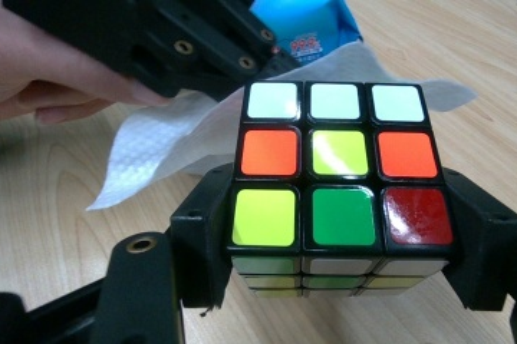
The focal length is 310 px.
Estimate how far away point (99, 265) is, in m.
0.17
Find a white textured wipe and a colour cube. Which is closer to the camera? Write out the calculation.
White textured wipe: at (175, 136), depth ~ 12.9 cm
Colour cube: at (341, 232), depth ~ 6.6 cm
Comparison: 6.6 < 12.9
Closer to the camera: colour cube
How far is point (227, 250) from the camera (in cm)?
6.9
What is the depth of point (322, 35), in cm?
24.6
